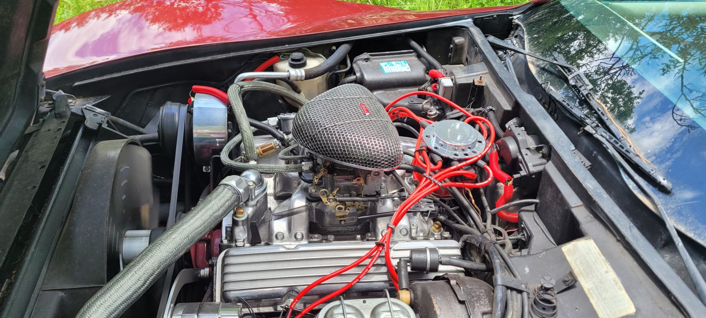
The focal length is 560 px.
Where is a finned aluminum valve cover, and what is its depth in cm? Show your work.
Position in the image: (313, 267)
Opposite edges: (217, 275), (459, 254)
Span in pixels = √((459 − 217)² + (275 − 254)²) = 243 px
Real span ≈ 45.0 cm
Distance = focal length × real span / span in pixels = 560 × 45.0 / 243 = 103.7 cm
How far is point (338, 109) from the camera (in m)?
1.063
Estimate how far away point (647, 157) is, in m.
1.012
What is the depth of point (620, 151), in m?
1.034
